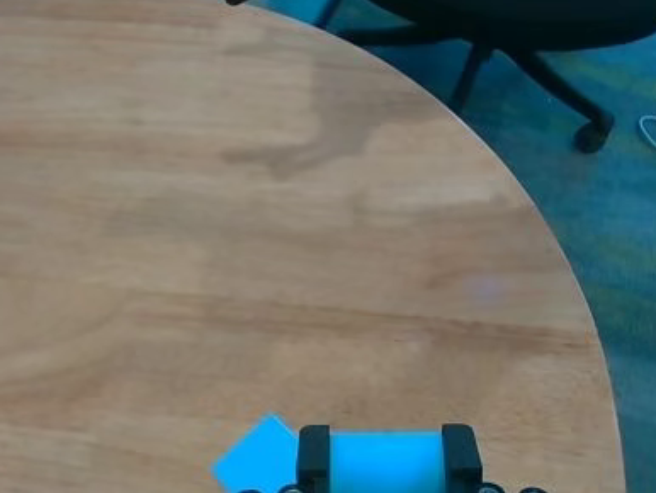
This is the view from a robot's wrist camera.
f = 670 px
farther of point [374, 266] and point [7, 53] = Point [7, 53]
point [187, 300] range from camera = 13.3 inches
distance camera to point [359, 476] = 6.4 inches
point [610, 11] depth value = 36.7 inches
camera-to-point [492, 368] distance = 12.4 inches
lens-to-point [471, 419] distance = 11.9 inches
